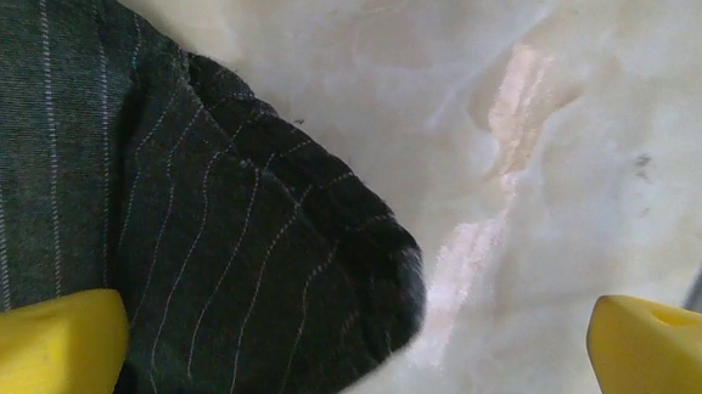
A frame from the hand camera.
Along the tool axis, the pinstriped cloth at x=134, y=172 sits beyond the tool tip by 3.3 cm.
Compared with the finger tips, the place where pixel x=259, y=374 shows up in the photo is lower.
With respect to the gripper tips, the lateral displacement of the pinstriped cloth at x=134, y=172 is 5.5 cm left.
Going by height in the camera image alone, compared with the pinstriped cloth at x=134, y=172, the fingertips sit lower.
